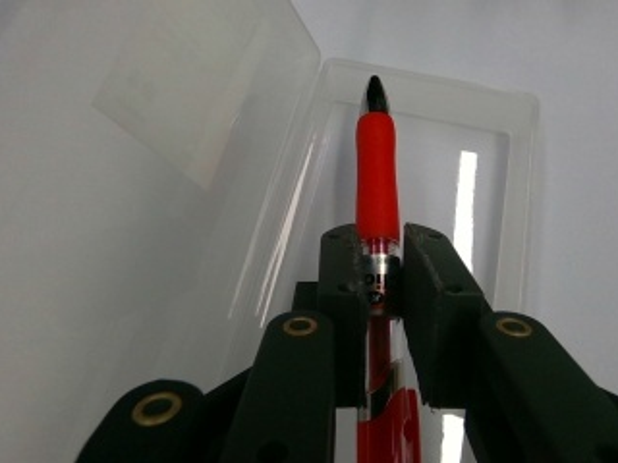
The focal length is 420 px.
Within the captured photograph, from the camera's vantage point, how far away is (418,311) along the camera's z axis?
8.1 cm

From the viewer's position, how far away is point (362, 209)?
0.312ft

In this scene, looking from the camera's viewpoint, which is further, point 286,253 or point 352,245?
point 286,253

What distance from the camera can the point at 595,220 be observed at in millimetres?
133

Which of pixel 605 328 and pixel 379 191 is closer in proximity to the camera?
pixel 379 191

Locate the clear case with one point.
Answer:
[518,164]

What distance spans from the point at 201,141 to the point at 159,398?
2.73 inches

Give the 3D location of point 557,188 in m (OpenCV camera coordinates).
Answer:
(0.086, -0.015, 0.139)

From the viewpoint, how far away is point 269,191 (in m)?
0.146

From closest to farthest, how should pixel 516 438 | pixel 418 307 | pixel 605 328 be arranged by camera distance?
pixel 516 438, pixel 418 307, pixel 605 328

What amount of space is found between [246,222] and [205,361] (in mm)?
44

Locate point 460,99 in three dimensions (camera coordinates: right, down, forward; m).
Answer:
(0.058, -0.050, 0.155)

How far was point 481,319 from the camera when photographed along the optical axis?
69 mm

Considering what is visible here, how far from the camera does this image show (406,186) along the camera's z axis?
0.473ft

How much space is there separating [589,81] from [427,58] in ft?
0.207

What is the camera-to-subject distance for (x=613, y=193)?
0.136m

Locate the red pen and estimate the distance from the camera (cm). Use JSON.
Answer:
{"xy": [377, 178], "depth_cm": 9.6}

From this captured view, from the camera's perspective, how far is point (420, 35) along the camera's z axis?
6.61 inches

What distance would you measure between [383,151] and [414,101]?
0.224 ft
